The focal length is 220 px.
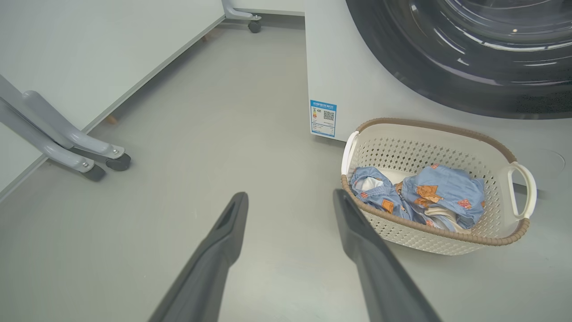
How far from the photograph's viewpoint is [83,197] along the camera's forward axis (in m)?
0.577

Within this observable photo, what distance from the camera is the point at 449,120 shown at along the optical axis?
411mm

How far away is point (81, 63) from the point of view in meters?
0.583

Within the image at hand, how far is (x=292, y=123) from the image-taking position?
66.5 centimetres

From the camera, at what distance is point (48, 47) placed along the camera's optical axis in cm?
51.4

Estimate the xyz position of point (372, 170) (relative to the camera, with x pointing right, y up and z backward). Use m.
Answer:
(0.187, -0.032, -0.484)

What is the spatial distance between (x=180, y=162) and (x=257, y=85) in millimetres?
378

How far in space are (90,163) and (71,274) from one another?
0.913ft

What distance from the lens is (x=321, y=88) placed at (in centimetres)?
47.8

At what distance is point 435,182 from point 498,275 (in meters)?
0.195

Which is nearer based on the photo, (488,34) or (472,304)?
(488,34)

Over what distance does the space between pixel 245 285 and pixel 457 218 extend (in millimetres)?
397

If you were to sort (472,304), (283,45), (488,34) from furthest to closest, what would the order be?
(283,45), (472,304), (488,34)

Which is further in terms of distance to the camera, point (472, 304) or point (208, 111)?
point (208, 111)

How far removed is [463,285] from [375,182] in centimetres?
23.1

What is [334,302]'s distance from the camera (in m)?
0.384

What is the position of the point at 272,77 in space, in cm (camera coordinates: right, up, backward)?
(-4.9, 28.7, -81.5)

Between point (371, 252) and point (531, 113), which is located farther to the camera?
point (531, 113)

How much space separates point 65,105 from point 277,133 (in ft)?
1.938

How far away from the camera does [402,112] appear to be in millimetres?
440

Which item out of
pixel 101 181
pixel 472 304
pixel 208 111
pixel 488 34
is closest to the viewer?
pixel 488 34

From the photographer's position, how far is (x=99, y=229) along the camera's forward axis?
51.5 centimetres

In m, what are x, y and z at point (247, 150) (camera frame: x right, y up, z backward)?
(-0.107, 0.015, -0.618)
